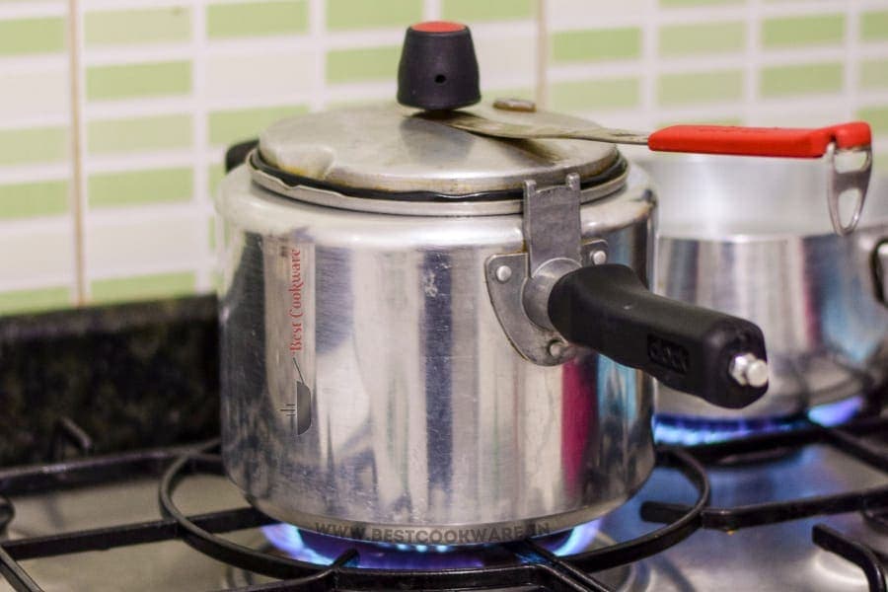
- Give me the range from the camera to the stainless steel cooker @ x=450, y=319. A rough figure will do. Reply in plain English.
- It's about 42 inches away.
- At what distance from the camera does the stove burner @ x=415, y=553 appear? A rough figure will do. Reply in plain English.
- Roughly 45 inches from the viewpoint.
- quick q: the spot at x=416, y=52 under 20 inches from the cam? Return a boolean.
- false
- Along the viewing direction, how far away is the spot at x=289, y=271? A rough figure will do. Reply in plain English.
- Close to 42 inches.
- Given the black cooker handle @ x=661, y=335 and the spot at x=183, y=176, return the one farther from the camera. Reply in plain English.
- Probably the spot at x=183, y=176.
